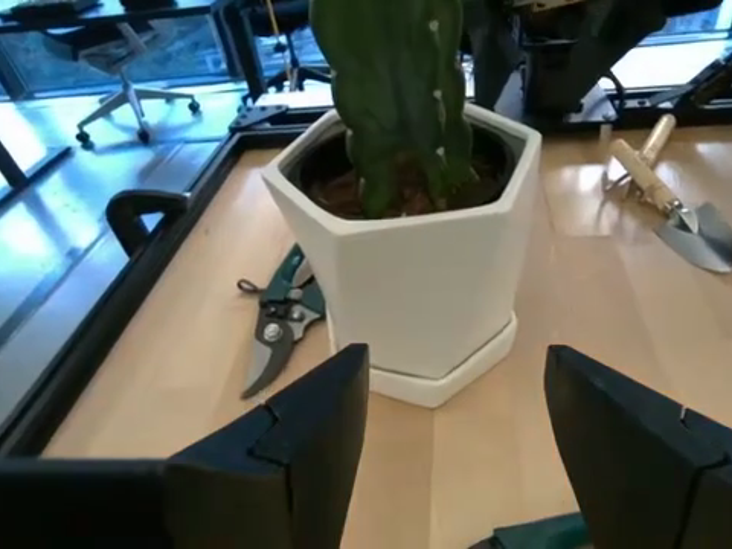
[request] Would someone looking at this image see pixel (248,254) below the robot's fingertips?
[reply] no
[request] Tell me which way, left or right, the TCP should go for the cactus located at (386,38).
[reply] left
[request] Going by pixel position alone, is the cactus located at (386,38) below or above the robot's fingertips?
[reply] above
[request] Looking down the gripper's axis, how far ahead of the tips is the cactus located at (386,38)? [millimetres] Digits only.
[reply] 128
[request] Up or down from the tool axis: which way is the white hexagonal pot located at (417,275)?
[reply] down
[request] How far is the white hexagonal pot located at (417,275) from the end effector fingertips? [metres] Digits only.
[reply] 0.125
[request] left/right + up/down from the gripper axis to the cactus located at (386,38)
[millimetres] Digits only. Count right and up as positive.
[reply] -20, 79
